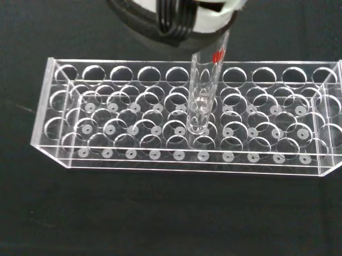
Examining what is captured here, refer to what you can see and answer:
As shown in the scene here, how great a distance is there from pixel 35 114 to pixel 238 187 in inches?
8.87

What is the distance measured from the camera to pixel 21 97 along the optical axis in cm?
36.3

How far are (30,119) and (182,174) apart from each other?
6.84 inches

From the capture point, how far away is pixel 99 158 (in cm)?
32.6

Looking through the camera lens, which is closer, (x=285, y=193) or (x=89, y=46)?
(x=285, y=193)

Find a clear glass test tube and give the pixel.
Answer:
(202, 90)

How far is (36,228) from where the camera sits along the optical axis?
0.312 m

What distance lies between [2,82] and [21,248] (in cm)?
18.4

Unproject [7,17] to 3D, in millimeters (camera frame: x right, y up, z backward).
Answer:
(-203, 137, -404)

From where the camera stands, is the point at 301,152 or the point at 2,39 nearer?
the point at 301,152

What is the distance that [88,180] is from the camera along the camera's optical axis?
12.76 inches

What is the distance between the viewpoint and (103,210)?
1.026 feet

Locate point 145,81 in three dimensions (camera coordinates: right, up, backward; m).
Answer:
(-0.028, 0.048, -0.335)

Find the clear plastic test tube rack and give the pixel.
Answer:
(80,139)

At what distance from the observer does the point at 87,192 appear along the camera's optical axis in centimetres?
32.0

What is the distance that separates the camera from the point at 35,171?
0.332 m

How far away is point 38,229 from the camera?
0.311 meters

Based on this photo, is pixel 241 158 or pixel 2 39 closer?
pixel 241 158

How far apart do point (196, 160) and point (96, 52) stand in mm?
174
